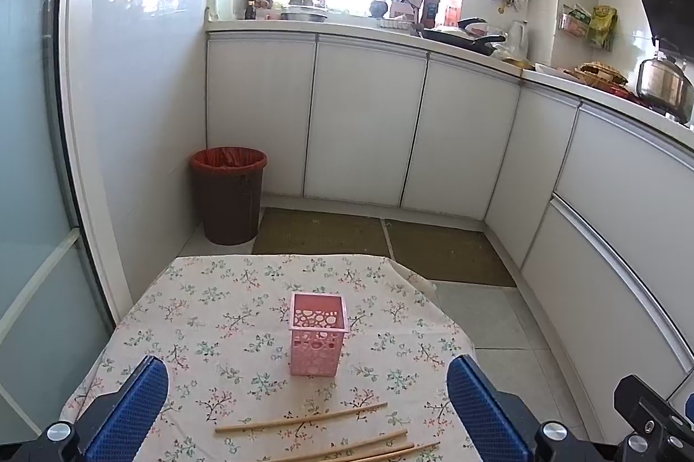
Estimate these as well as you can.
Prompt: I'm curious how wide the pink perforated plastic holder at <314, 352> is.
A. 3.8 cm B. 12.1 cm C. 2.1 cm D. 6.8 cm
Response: D. 6.8 cm

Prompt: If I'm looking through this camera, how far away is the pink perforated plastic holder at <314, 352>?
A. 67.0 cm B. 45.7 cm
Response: B. 45.7 cm

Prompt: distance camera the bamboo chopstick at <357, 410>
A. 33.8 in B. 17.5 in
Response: B. 17.5 in

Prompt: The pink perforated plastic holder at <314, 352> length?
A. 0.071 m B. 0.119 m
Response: B. 0.119 m

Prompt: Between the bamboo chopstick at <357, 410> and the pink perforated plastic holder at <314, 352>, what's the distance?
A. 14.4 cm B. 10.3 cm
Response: B. 10.3 cm

